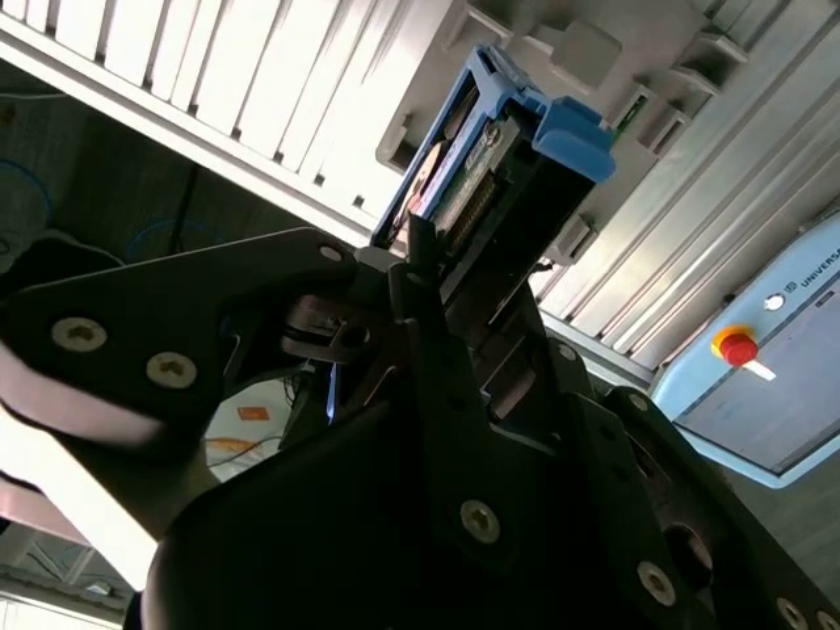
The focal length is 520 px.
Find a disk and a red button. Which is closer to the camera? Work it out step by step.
Disk: pixel (473, 171), depth ≈ 15.2 cm
Red button: pixel (738, 348), depth ≈ 46.1 cm
Depths: 15.2 < 46.1
Closer: disk
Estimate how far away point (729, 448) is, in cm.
55.5
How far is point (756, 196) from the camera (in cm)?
44.6
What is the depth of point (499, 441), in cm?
8.9
